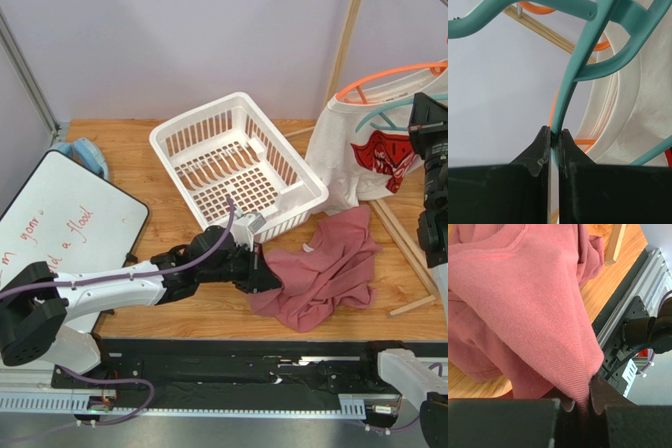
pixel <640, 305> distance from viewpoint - 44.8 centimeters
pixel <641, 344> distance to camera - 37.0 centimeters
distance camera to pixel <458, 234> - 23.6 centimeters
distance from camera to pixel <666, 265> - 57.4 centimeters
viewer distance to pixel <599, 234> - 39.1 centimeters
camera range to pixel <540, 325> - 10.7 centimeters
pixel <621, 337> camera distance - 39.0 centimeters
